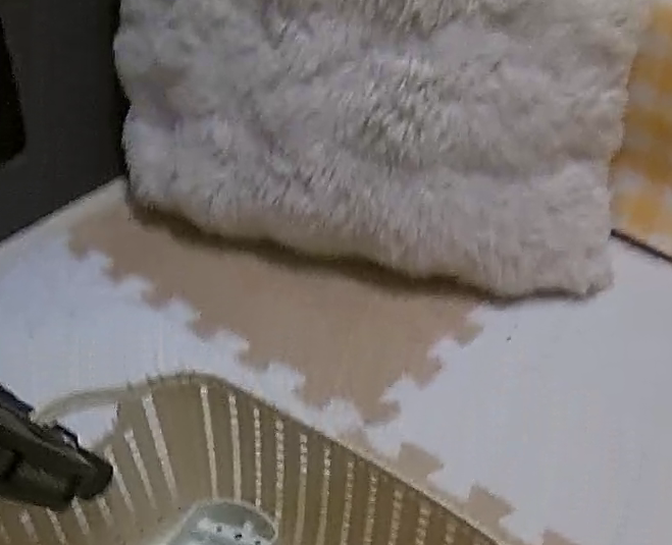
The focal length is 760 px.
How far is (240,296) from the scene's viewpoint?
51.5 centimetres

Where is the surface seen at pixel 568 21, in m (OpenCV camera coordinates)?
(0.138, -0.153, 0.423)

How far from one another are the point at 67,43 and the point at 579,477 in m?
0.469

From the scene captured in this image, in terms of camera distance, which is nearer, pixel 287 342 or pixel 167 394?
pixel 167 394

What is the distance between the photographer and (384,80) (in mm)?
448

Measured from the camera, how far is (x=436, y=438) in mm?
419

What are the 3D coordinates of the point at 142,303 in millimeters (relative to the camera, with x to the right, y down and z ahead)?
(-132, 19, 510)

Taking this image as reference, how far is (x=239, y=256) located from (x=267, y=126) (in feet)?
0.366

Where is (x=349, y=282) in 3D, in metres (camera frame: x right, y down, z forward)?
(0.009, 0.007, 0.530)

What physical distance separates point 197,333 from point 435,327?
0.155m

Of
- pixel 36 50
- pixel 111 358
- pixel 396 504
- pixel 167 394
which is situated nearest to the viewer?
pixel 396 504

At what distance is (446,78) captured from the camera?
44.1 centimetres

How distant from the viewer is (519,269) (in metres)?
0.491

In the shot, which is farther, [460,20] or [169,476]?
[460,20]

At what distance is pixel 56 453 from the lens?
21.1 centimetres

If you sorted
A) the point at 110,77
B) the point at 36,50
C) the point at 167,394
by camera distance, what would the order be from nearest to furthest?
1. the point at 167,394
2. the point at 36,50
3. the point at 110,77

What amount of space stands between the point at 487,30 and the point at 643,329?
228 millimetres

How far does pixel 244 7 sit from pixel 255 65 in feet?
0.127

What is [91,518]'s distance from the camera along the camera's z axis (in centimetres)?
31.7

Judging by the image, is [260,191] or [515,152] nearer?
[515,152]

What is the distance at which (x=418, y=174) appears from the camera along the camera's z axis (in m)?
0.466

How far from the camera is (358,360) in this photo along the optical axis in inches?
18.47

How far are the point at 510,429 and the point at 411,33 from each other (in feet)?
0.787
